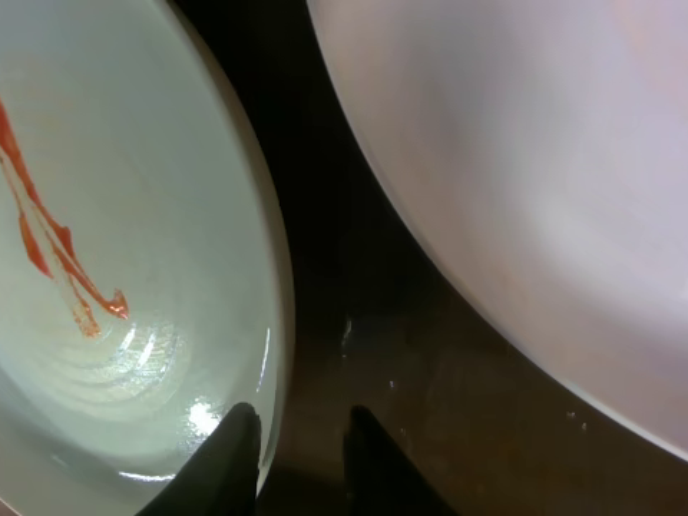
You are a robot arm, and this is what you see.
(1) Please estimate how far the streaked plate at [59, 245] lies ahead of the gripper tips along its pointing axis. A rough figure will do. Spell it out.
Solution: Six centimetres
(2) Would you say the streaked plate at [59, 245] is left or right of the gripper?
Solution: Left
